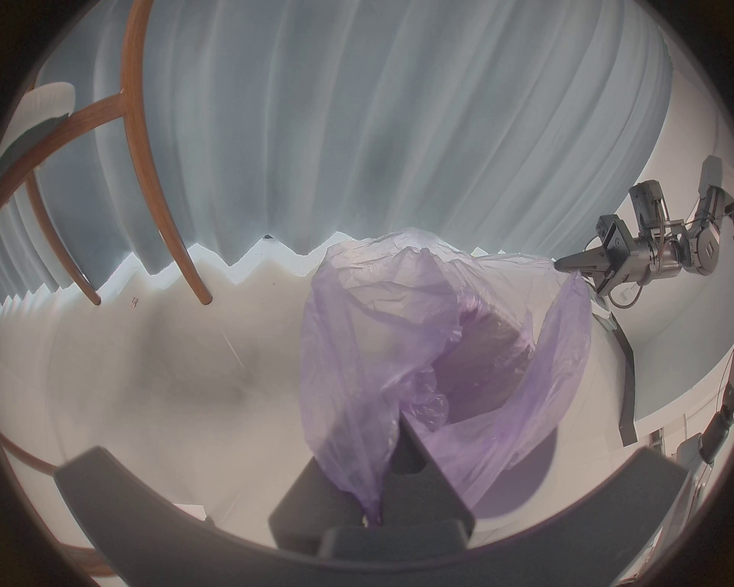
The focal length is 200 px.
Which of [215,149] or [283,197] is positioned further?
[283,197]

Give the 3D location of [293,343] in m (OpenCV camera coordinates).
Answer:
(-0.144, 0.096, 0.364)

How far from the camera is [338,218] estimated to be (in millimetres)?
503

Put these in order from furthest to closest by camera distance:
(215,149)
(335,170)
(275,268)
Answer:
(275,268) > (335,170) > (215,149)

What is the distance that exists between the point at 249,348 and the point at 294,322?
0.102m

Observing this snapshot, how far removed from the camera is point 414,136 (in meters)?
0.321

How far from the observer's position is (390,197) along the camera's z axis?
1.415 ft

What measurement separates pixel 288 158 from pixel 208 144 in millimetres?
146

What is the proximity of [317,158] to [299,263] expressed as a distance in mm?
271

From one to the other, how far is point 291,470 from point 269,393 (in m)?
0.131

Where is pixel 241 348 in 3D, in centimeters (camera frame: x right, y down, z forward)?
(-23.8, 10.3, 32.7)

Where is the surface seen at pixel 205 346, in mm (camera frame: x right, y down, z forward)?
(-309, 100, 305)

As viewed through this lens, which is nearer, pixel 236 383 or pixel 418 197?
pixel 236 383

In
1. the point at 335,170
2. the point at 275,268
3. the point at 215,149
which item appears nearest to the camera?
the point at 215,149

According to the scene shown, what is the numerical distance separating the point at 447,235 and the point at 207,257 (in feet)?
2.432

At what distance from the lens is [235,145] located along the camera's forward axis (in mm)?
244

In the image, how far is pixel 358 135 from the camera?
0.345 m

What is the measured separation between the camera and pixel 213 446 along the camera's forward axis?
8.35 inches

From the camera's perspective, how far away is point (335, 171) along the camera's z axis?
1.214 feet

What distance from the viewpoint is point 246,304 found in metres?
0.387

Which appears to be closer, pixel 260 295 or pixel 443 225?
pixel 260 295

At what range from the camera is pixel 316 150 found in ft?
0.927

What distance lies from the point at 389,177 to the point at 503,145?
1.195 ft
